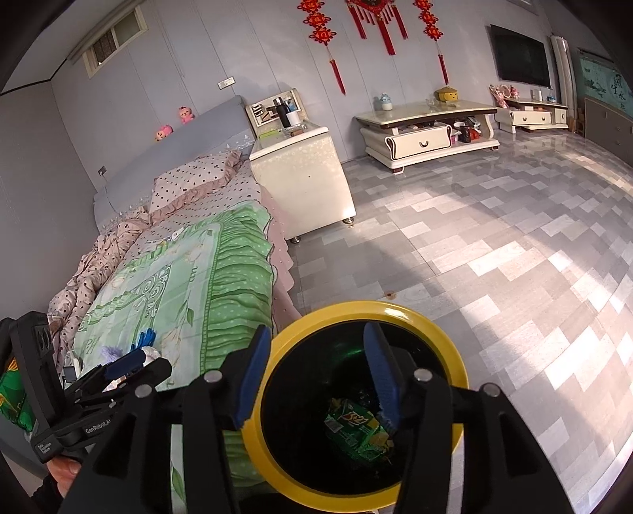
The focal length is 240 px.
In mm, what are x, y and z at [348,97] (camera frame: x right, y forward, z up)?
(306, 1899, 1663)

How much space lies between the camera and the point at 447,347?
0.24 m

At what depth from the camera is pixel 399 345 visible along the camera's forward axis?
1.040 ft

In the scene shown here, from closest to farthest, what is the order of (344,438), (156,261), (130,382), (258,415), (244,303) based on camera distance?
(130,382), (258,415), (344,438), (244,303), (156,261)

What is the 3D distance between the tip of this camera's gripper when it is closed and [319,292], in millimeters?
1009

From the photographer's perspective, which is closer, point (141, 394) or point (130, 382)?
point (141, 394)

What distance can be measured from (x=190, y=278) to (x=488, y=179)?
1.92 meters

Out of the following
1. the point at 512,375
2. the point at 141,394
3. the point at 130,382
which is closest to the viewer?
the point at 141,394

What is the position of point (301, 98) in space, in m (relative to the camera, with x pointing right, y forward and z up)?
(-0.139, 1.862, 1.599)

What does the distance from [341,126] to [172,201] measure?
168.3cm

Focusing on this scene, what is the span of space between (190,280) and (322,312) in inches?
16.77

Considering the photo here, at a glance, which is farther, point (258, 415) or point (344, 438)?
point (344, 438)

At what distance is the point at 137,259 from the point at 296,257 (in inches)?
34.67

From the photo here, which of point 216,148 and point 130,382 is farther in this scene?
point 216,148

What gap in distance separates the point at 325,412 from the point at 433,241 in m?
1.00

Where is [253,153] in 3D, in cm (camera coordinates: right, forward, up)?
(-33.9, 117.1, 62.4)

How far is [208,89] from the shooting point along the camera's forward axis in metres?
1.62

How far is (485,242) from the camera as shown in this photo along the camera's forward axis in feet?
3.26

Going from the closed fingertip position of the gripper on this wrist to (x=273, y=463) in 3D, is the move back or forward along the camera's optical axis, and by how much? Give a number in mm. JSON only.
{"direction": "forward", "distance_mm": 78}

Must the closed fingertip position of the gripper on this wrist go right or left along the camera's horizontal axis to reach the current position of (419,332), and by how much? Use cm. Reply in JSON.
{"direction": "right", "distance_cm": 12.5}

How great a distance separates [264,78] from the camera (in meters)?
1.68

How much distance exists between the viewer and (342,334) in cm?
34.7

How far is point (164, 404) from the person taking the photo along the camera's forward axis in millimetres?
70

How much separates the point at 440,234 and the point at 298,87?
1.83 metres

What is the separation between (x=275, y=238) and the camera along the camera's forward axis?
3.173ft

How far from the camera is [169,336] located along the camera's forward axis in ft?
1.49

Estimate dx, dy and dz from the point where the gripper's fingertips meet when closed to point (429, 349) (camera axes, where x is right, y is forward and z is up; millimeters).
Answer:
(137, 136, -61)
